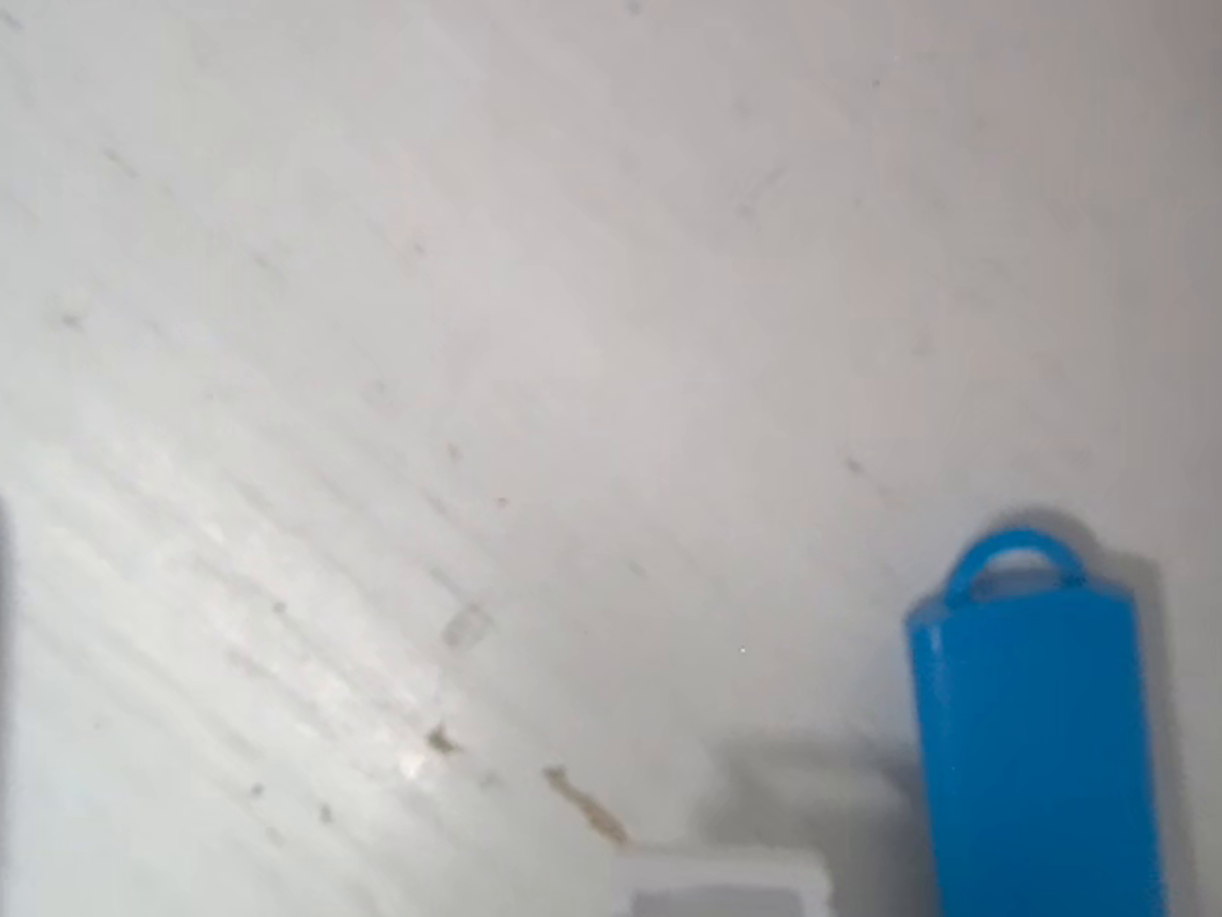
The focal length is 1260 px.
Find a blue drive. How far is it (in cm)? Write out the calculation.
Location: (1026, 648)
Edge pixels: (942, 909), (1165, 884)
Span in pixels = sqrt((1165 - 942)**2 + (909 - 884)**2) = 224 px
Actual span ~ 1.7 cm
Depth = focal length * actual span / span in pixels = 1260 * 1.7 / 224 = 9.6 cm
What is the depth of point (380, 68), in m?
0.094
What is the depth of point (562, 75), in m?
0.093
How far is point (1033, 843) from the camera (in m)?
0.095
